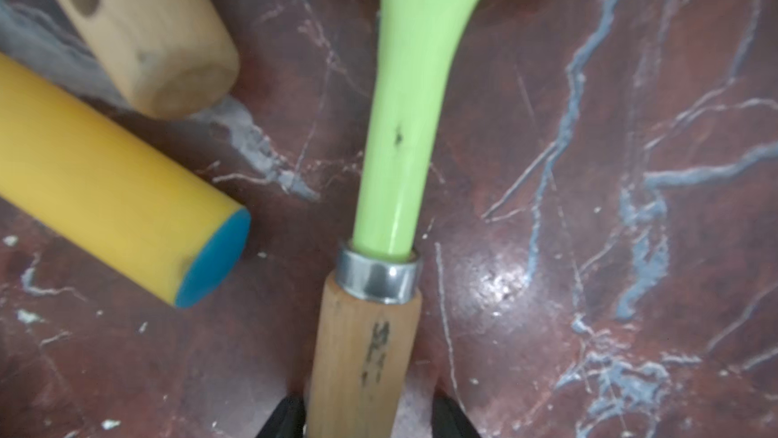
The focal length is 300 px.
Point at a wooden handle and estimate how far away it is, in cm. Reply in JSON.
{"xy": [365, 340], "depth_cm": 6.4}
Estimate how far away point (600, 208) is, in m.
0.08
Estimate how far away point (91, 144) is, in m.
0.06
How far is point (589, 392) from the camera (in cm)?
9.5
